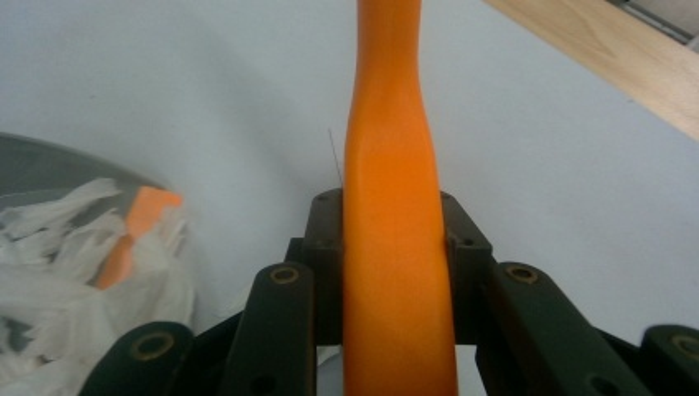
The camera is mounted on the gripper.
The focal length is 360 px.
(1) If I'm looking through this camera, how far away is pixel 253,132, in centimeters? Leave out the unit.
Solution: 17.2
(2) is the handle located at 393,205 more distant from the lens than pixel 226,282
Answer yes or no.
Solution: No.
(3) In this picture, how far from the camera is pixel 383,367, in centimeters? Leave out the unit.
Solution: 6.8
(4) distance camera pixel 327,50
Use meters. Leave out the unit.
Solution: 0.196
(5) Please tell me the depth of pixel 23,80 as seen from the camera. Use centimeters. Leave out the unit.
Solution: 17.7
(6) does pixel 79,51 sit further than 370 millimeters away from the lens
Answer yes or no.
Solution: No.
